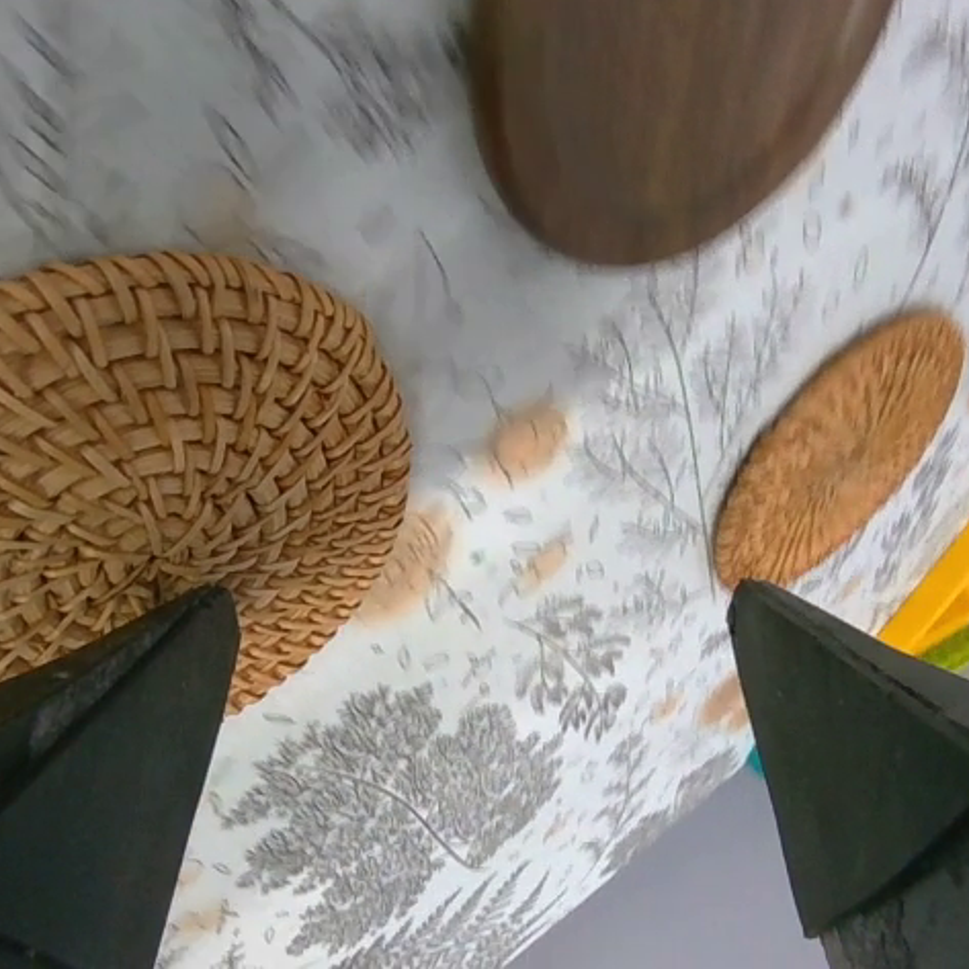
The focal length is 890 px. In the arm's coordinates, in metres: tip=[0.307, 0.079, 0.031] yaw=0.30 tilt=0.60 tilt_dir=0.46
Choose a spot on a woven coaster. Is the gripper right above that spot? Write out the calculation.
Woven coaster: pixel (115, 437)
Going straight down, the gripper lands at: (399, 501)
Gap right in the image ≈ -0.042 m
Gap up in the image ≈ 0.039 m
Image right, in the arm's axes = (cos(yaw), sin(yaw)) = (cos(0.30), sin(0.30)) = (0.955, 0.296)
Image up, in the arm's axes = (-sin(yaw), cos(yaw)) = (-0.296, 0.955)
Move = gap right * image right + gap up * image up = -0.042 * (0.955, 0.296) + 0.039 * (-0.296, 0.955) = (-0.052, 0.025) m
New position = tip + move = (0.307, 0.079) + (-0.052, 0.025) = (0.255, 0.104) m
Distance to move = sqrt((-0.052)^2 + 0.025^2) = 0.058 m
Lined up (within 0.02 m)? 0.058 >= 0.02, so no
